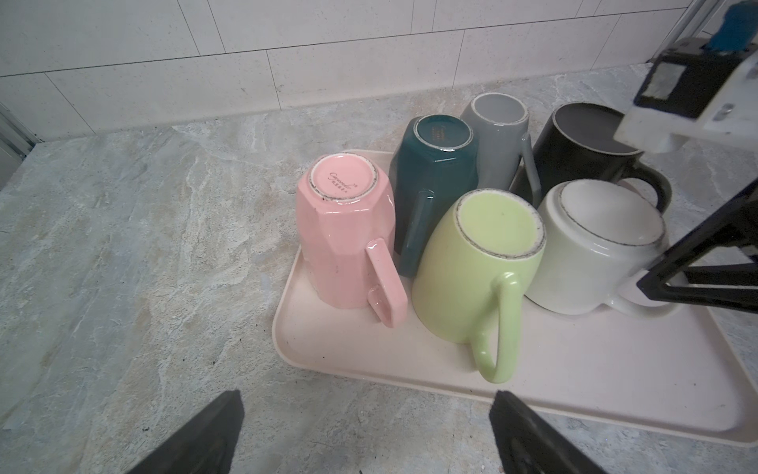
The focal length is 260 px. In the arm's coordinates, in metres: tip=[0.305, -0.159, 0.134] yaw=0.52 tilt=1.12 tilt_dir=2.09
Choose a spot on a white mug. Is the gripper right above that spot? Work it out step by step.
White mug: pixel (604, 228)
Going straight down, the gripper lands at: (364, 439)
Error right in the picture ≈ 0.177 m
Error up in the picture ≈ 0.112 m
Picture right, in the arm's axes = (cos(yaw), sin(yaw)) = (cos(0.52), sin(0.52)) = (0.868, 0.497)
Picture up, in the arm's axes = (-sin(yaw), cos(yaw)) = (-0.497, 0.868)
Move = error right × picture right + error up × picture up = 0.177 × (0.868, 0.497) + 0.112 × (-0.497, 0.868) = (0.098, 0.185) m
Target = tip + move = (0.305, -0.159) + (0.098, 0.185) = (0.403, 0.026) m
Distance to move = √(0.098² + 0.185²) = 0.209 m
Lined up (within 0.02 m)? 0.209 ≥ 0.02, so no
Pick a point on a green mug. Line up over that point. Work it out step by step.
Green mug: pixel (483, 252)
Going straight down, the gripper lands at: (364, 439)
Error right in the picture ≈ 0.071 m
Error up in the picture ≈ 0.078 m
Picture right, in the arm's axes = (cos(yaw), sin(yaw)) = (cos(0.52), sin(0.52)) = (0.868, 0.497)
Picture up, in the arm's axes = (-sin(yaw), cos(yaw)) = (-0.497, 0.868)
Move = error right × picture right + error up × picture up = 0.071 × (0.868, 0.497) + 0.078 × (-0.497, 0.868) = (0.023, 0.103) m
Target = tip + move = (0.305, -0.159) + (0.023, 0.103) = (0.328, -0.056) m
Distance to move = √(0.023² + 0.103²) = 0.106 m
Lined up already (within 0.02 m)? 0.106 ≥ 0.02, so no
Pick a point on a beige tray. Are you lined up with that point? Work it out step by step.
Beige tray: pixel (651, 374)
Going straight down, the gripper lands at: (364, 439)
Error right in the picture ≈ 0.237 m
Error up in the picture ≈ 0.038 m
Picture right, in the arm's axes = (cos(yaw), sin(yaw)) = (cos(0.52), sin(0.52)) = (0.868, 0.497)
Picture up, in the arm's axes = (-sin(yaw), cos(yaw)) = (-0.497, 0.868)
Move = error right × picture right + error up × picture up = 0.237 × (0.868, 0.497) + 0.038 × (-0.497, 0.868) = (0.187, 0.151) m
Target = tip + move = (0.305, -0.159) + (0.187, 0.151) = (0.492, -0.008) m
Distance to move = √(0.187² + 0.151²) = 0.240 m
Lined up (within 0.02 m)? 0.240 ≥ 0.02, so no
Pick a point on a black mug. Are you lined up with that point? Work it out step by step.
Black mug: pixel (577, 150)
Going straight down, the gripper lands at: (364, 439)
Error right in the picture ≈ 0.186 m
Error up in the picture ≈ 0.184 m
Picture right, in the arm's axes = (cos(yaw), sin(yaw)) = (cos(0.52), sin(0.52)) = (0.868, 0.497)
Picture up, in the arm's axes = (-sin(yaw), cos(yaw)) = (-0.497, 0.868)
Move = error right × picture right + error up × picture up = 0.186 × (0.868, 0.497) + 0.184 × (-0.497, 0.868) = (0.070, 0.252) m
Target = tip + move = (0.305, -0.159) + (0.070, 0.252) = (0.375, 0.093) m
Distance to move = √(0.070² + 0.252²) = 0.262 m
Lined up (within 0.02 m)? 0.262 ≥ 0.02, so no
